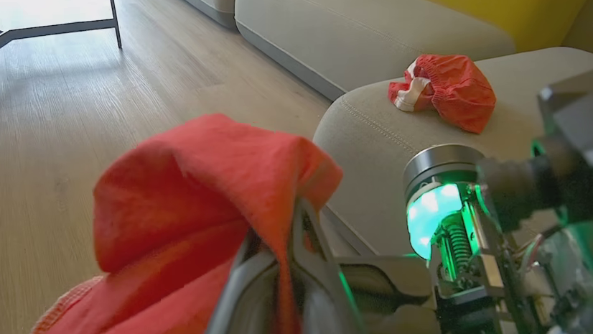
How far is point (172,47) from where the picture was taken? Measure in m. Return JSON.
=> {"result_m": 1.6}
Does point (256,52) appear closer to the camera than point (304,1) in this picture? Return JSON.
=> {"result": false}
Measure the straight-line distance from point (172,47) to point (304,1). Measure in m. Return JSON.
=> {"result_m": 0.7}
